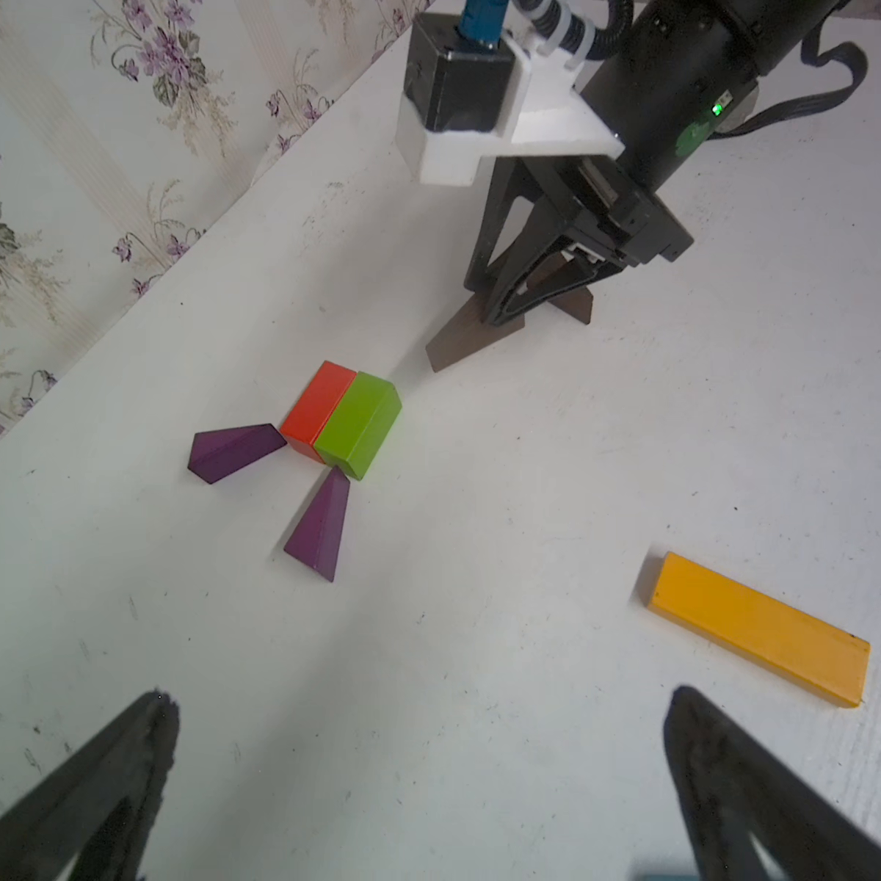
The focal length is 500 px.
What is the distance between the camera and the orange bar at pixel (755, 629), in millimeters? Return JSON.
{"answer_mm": 241}
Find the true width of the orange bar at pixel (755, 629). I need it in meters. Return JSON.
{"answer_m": 0.031}
